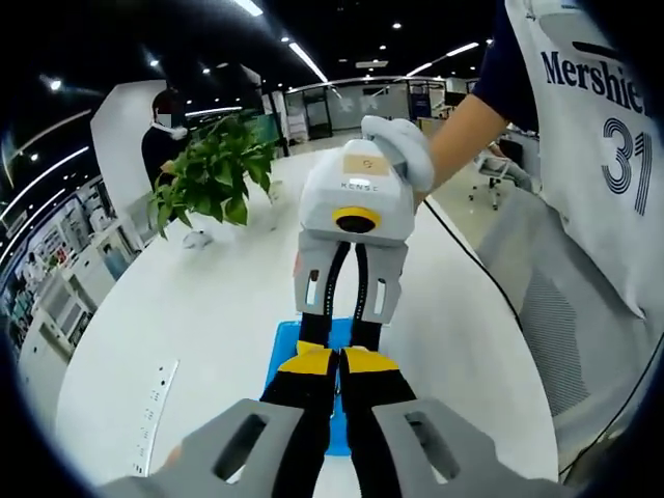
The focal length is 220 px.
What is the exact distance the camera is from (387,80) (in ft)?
15.63

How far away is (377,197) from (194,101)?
19.690ft

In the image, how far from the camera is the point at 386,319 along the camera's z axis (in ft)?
0.51

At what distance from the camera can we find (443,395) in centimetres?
19.9

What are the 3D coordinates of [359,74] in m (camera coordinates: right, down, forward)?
(0.666, -5.000, 4.726)

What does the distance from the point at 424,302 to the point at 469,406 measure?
0.600ft

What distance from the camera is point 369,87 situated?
195.62 inches

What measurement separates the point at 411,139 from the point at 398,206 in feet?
0.15

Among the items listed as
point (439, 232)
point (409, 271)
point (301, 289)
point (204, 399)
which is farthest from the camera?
point (439, 232)

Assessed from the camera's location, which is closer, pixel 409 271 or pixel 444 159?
pixel 444 159

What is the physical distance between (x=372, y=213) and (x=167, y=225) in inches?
46.15

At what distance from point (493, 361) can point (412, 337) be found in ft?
0.42

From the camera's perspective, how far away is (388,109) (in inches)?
208.00

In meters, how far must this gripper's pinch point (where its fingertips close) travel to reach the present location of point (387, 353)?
0.18

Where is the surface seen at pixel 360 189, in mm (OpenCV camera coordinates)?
(13, -32, 110)

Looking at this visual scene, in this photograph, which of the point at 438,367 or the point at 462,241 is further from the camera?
the point at 462,241

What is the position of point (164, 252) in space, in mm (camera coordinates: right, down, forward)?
(-641, 10, 635)

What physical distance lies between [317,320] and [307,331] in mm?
12

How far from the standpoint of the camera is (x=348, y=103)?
209.03 inches

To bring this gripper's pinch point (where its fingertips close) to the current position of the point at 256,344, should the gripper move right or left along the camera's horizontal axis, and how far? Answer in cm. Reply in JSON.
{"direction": "left", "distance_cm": 12.8}

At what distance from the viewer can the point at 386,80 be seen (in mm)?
4767

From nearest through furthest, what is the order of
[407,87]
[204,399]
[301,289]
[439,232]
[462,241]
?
[301,289]
[204,399]
[462,241]
[439,232]
[407,87]

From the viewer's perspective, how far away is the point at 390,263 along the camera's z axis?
16.5 cm

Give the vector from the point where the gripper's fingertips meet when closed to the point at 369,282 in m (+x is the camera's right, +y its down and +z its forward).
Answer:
(0.022, -0.034, 0.046)

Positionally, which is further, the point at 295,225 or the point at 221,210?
the point at 295,225

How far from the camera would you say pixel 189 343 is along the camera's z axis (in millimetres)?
310

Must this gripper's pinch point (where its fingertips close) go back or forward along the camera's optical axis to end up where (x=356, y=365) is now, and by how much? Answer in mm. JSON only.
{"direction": "back", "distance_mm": 28}
